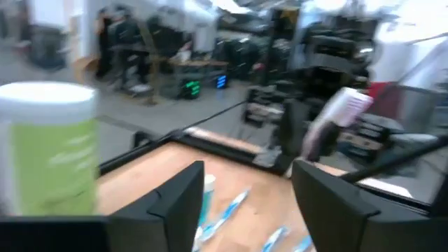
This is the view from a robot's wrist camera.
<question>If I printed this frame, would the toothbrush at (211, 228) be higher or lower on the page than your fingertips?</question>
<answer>Lower</answer>
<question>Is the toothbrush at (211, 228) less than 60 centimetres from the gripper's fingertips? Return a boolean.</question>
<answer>True</answer>
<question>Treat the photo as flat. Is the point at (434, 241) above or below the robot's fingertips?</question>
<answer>Below</answer>
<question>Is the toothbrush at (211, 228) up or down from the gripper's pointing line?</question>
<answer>Down</answer>
